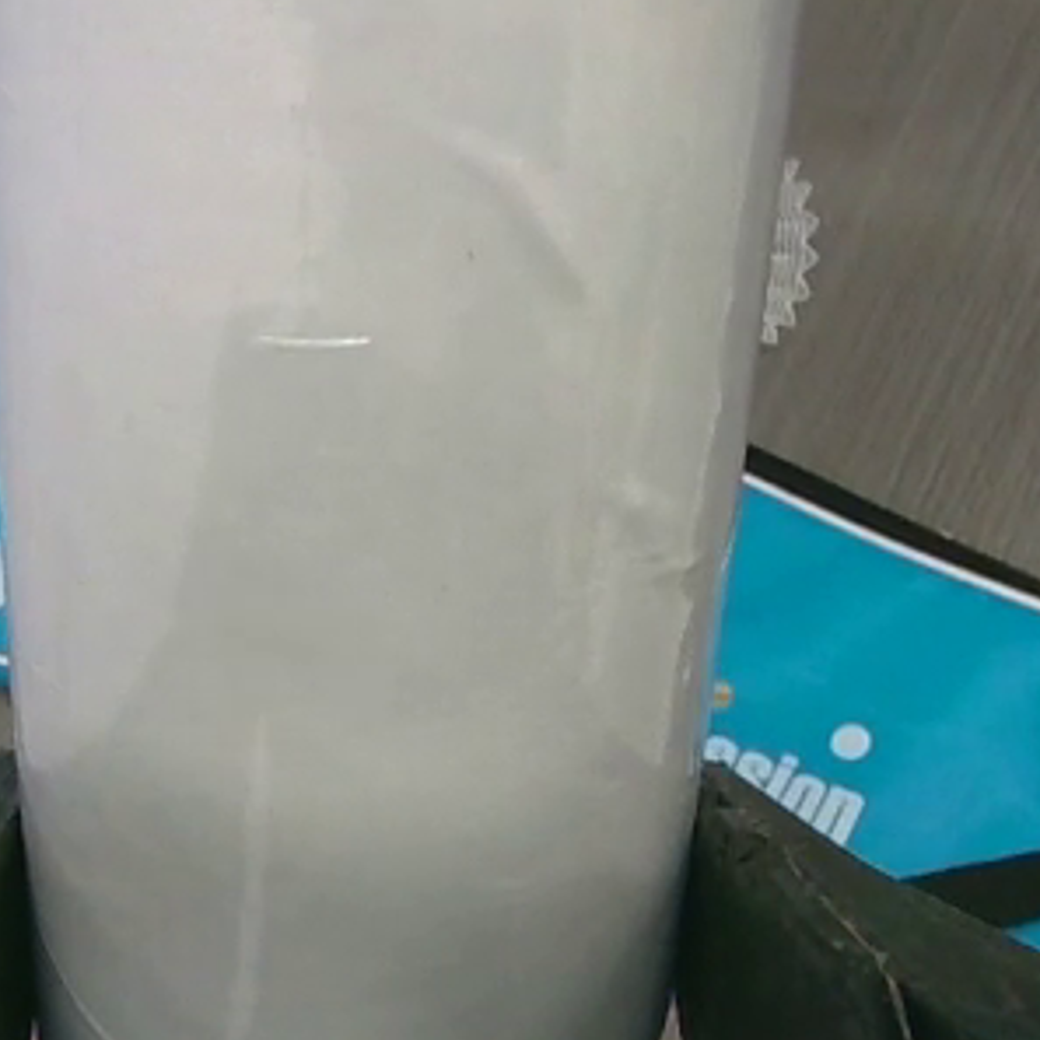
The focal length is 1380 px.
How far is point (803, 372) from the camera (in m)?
0.455
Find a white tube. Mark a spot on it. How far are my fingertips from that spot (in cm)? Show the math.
Where the fingertips would meet: pixel (358, 786), depth ≈ 14.9 cm
White tube: pixel (379, 75), depth ≈ 8.4 cm
Forward = object depth - fingertip depth = 8.4 - 14.9 = -6.5 cm
Right of the fingertips ≈ 0.3 cm
Down from the fingertips ≈ -5.1 cm
Straight-line distance = √(forward² + right² + down²) = √((-6.5)² + 0.3² + (-5.1)²) = 8.3 cm
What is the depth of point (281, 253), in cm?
8.8
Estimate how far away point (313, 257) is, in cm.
8.7
